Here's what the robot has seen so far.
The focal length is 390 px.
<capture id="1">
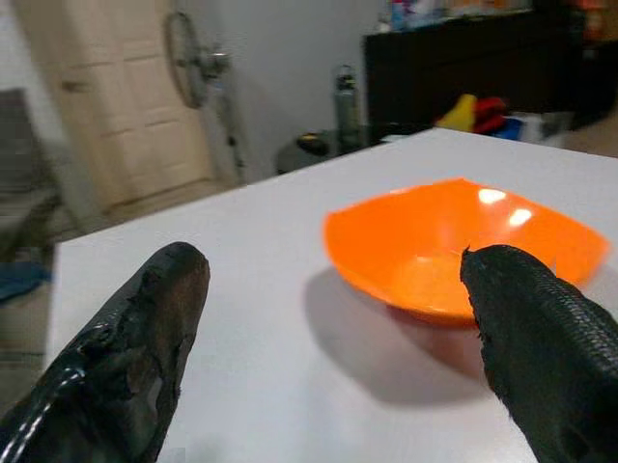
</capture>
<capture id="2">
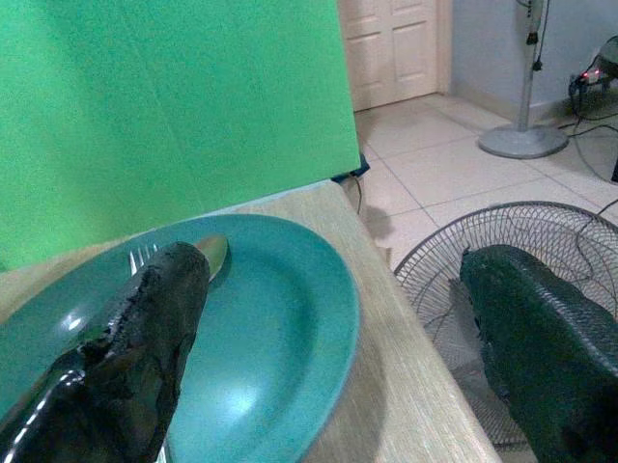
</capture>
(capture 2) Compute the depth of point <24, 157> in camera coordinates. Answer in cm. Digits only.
34.1
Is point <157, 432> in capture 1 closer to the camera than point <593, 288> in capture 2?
yes
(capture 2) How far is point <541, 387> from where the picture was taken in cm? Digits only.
7.1
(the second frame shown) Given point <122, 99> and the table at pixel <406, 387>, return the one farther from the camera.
point <122, 99>
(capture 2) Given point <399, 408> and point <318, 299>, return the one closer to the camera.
point <399, 408>
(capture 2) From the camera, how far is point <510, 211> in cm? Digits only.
61.1
